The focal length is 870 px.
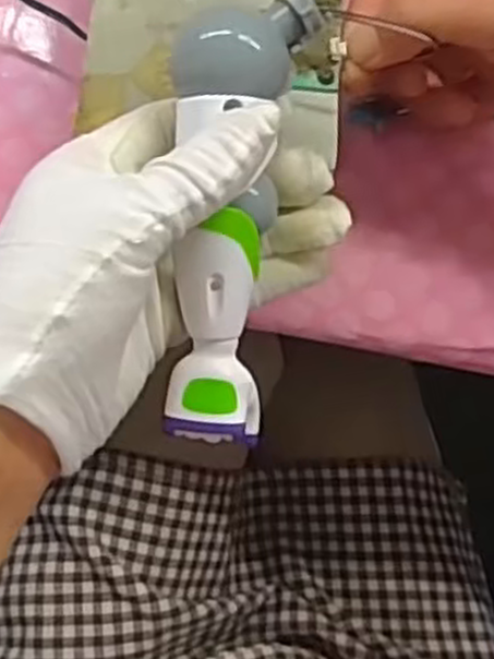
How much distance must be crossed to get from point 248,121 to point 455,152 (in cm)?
14.6

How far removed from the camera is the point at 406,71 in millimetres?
313

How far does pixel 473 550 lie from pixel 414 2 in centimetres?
36.8

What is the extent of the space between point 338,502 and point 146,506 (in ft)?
0.399

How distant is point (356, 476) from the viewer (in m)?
0.526

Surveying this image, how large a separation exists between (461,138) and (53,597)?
11.65 inches

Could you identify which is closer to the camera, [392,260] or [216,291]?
[216,291]

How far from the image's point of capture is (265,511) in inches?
21.07

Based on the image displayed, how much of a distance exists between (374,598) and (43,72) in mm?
338

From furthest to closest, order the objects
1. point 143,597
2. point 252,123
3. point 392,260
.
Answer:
point 143,597 > point 392,260 > point 252,123

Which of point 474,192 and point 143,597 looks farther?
point 143,597

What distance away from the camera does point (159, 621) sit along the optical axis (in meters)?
0.448

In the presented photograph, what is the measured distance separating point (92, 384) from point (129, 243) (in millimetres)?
41

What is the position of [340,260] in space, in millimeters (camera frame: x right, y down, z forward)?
(37, -28, 353)

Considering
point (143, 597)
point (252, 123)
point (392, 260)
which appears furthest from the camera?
point (143, 597)

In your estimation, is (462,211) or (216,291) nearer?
(216,291)

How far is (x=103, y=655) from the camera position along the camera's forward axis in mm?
446

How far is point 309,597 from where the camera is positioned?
512 mm

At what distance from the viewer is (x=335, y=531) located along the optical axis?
1.719 feet

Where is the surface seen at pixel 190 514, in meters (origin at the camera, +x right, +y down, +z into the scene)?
(-0.031, 0.095, 0.473)

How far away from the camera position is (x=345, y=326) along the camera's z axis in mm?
355

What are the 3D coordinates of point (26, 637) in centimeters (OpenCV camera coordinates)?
(-11.1, 15.2, 44.9)

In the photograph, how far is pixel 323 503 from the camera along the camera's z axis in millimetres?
527
